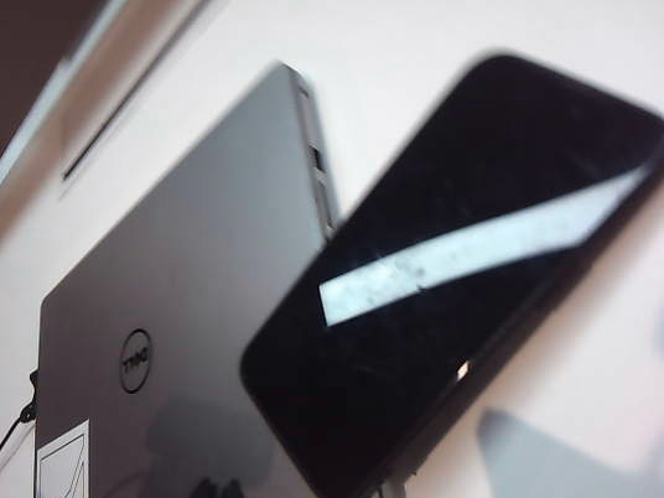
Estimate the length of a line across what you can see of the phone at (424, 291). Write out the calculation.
Physical size ≈ 16.3 cm
Edge pixels: (289, 455), (592, 90)
Size in pixels = √((592 - 289)² + (455 - 90)²) = 474 px
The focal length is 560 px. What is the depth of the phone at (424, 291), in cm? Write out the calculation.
Distance = focal length · physical size / size in pixels = 560 · 16.3 / 474 = 19.3 cm
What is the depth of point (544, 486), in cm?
17.6
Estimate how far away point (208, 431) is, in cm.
28.0
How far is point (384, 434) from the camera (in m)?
0.192
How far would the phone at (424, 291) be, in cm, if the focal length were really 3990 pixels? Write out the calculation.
Distance = focal length · physical size / size in pixels = 3990 · 16.3 / 474 = 137.2 cm
